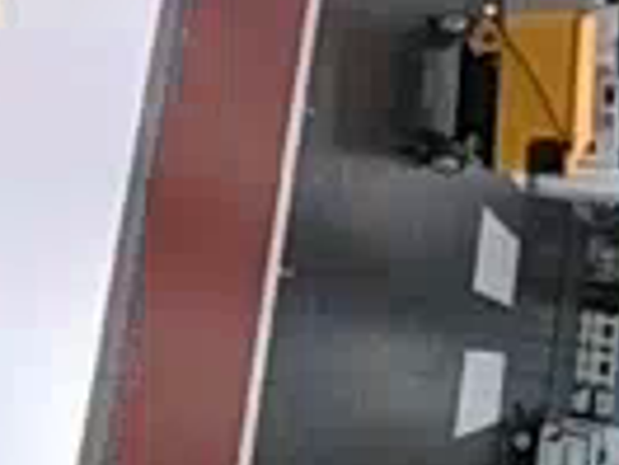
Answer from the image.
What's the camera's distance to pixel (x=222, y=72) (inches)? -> Approximately 104.5 inches
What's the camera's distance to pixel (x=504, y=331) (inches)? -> Approximately 317.1 inches
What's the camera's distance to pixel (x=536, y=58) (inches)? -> Approximately 180.6 inches
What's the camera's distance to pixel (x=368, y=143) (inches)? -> Approximately 159.8 inches
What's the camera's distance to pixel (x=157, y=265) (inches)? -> Approximately 96.5 inches
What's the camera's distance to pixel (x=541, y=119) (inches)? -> Approximately 182.0 inches
